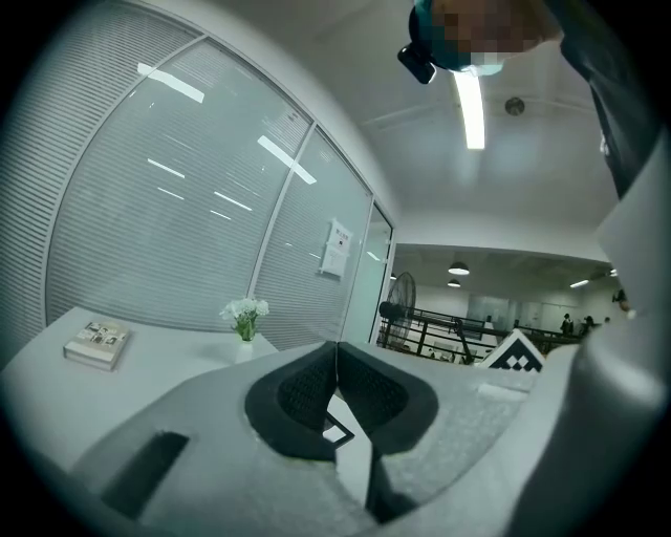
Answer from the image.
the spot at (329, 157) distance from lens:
1.24 metres
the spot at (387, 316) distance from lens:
1.47 metres
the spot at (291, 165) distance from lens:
0.96 metres
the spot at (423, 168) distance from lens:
2.08 metres
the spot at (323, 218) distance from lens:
1.27 metres
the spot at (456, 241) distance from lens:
2.12 metres
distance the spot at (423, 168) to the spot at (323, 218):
2.04 metres
